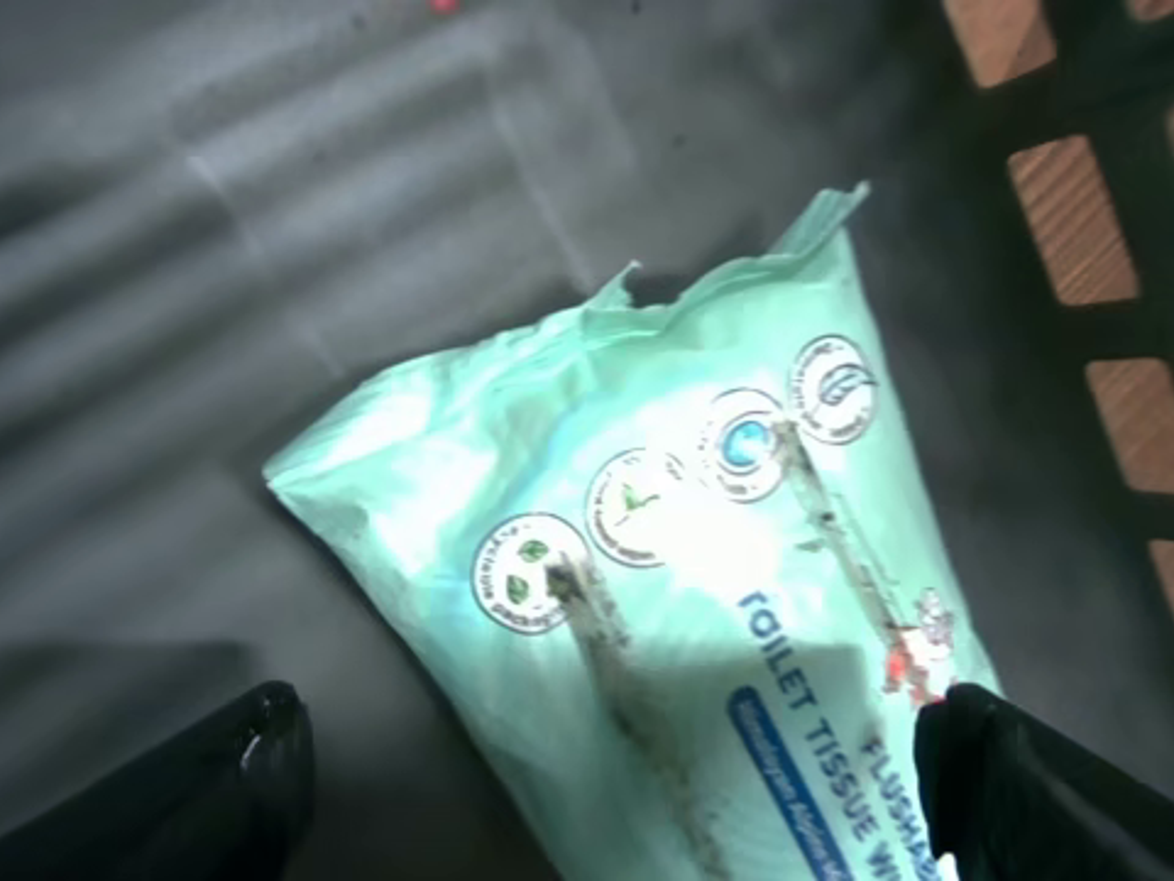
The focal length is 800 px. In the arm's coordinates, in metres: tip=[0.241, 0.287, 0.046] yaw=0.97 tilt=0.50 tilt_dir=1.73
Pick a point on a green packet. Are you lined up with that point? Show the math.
Green packet: pixel (612, 500)
Going straight down, the gripper lands at: (611, 710)
Gap right in the picture: about 0.001 m
Gap up in the picture: about 0.026 m
Picture right, in the arm's axes = (cos(yaw), sin(yaw)) = (cos(0.97), sin(0.97)) = (0.565, 0.825)
Picture up, in the arm's axes = (-sin(yaw), cos(yaw)) = (-0.825, 0.565)
Move = gap right * picture right + gap up * picture up = 0.001 * (0.565, 0.825) + 0.026 * (-0.825, 0.565) = (-0.021, 0.016) m
Goal = tip + move = (0.241, 0.287) + (-0.021, 0.016) = (0.220, 0.303) m
Distance to move = sqrt((-0.021)^2 + 0.016^2) = 0.026 m
Lined up (within 0.02 m)? 0.026 >= 0.02, so no
